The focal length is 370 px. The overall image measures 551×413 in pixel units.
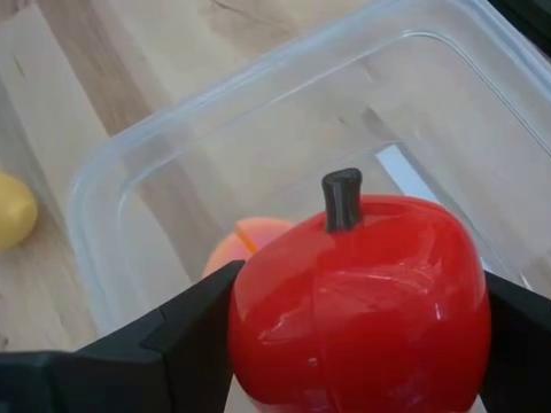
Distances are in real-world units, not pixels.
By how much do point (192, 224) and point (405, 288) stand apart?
0.509 ft

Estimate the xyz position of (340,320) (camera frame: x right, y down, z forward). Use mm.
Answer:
(11, 19, 62)

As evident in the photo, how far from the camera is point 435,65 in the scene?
20.2cm

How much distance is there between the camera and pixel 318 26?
22.5 cm

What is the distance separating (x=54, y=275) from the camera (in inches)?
8.24

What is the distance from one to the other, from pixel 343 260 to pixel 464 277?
0.073 feet

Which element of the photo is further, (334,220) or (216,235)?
(216,235)

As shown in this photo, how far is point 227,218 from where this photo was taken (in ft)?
0.65

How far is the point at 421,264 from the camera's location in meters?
0.06

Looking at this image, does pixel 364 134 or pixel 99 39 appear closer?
pixel 364 134

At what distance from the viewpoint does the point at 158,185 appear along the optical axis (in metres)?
0.21

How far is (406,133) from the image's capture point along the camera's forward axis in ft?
0.63

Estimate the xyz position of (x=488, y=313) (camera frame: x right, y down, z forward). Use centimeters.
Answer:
(4.3, 2.2, 7.1)

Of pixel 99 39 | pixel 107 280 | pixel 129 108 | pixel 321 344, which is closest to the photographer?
pixel 321 344

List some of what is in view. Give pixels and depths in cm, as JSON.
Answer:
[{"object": "red apple", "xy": [359, 304], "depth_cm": 6.2}]

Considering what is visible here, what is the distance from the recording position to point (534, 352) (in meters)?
0.06

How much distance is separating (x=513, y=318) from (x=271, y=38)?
210mm

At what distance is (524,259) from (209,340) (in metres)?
0.15
